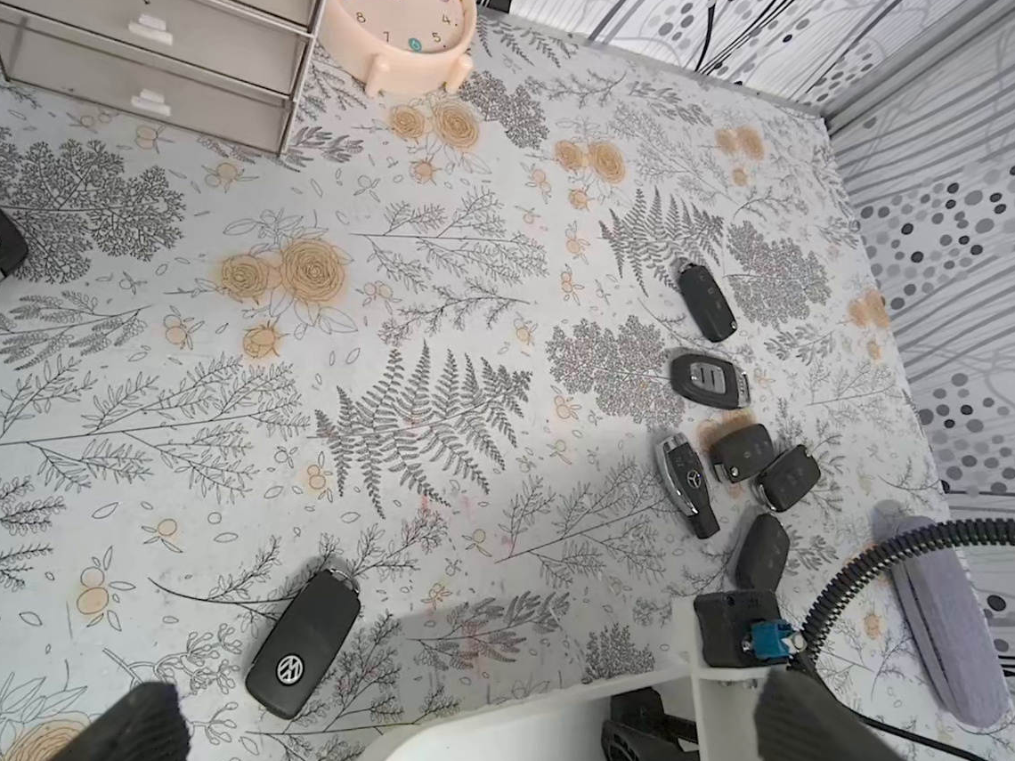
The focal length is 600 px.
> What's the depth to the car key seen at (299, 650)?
302 millimeters
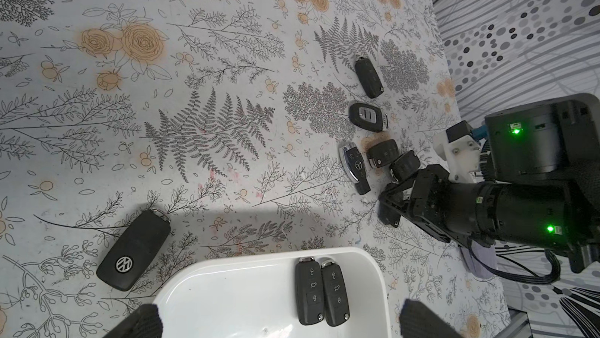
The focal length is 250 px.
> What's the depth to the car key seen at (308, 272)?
295 millimeters
